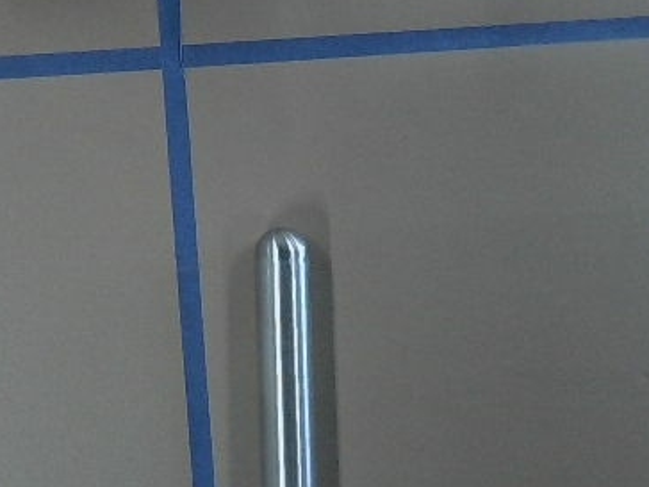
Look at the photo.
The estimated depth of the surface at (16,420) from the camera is 358 millimeters.
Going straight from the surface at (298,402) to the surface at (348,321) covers 43 millimeters.
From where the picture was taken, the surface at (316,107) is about 363 millimeters away.
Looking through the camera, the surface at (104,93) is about 349 millimeters away.
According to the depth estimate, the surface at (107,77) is 348 millimeters from the camera.
